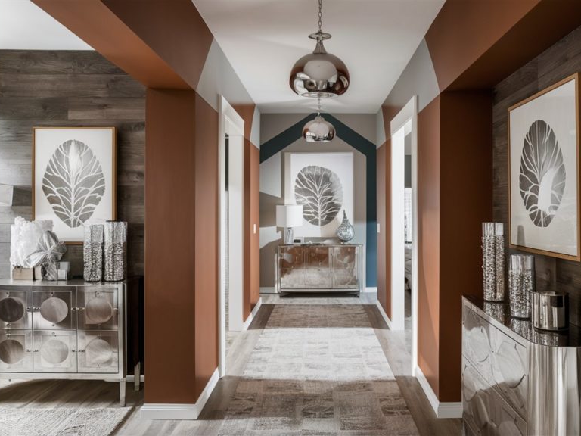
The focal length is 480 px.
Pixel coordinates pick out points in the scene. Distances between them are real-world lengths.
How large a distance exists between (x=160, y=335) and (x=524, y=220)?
89.9 inches

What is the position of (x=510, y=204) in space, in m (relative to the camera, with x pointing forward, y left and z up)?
(2.62, -1.23, 0.07)

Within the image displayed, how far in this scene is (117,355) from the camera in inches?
131

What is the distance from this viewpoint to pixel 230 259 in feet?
17.4

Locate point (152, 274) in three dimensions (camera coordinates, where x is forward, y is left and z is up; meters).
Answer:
(3.15, 0.88, -0.36)

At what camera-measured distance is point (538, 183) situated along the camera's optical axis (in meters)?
2.26

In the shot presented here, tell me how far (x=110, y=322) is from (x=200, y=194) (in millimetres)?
1050

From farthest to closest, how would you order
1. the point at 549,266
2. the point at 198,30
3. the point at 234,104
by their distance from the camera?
the point at 234,104 → the point at 198,30 → the point at 549,266

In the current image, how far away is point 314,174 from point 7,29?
4.51m

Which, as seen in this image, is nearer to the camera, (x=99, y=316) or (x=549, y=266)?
(x=549, y=266)

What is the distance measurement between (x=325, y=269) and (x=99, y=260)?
3.87 metres

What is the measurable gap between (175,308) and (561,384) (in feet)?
7.37

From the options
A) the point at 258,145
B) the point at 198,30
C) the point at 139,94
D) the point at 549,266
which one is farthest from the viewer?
the point at 258,145

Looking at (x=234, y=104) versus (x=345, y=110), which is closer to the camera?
(x=234, y=104)

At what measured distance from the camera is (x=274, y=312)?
6.11 meters

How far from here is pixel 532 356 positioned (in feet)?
5.61

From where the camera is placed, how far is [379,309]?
6.05 meters

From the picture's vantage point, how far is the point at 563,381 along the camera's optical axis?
5.33ft

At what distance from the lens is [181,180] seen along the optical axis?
3.11m

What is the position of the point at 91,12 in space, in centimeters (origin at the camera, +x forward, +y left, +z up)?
(197, 79, 81)

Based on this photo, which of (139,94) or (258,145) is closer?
(139,94)

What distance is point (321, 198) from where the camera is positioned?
7255 mm

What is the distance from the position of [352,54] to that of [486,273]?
2298mm
